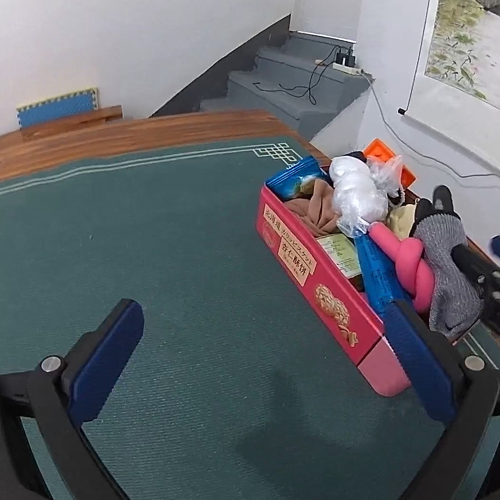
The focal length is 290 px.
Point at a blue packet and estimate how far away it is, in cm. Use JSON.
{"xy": [294, 183], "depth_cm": 29.4}
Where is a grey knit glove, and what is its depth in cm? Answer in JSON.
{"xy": [455, 305], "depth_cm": 16.9}
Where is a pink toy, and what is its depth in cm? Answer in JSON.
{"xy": [413, 273], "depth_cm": 19.3}
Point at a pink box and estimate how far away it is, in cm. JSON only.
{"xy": [344, 309], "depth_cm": 21.6}
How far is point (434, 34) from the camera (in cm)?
93.4
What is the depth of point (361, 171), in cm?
25.2
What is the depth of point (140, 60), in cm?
159.1
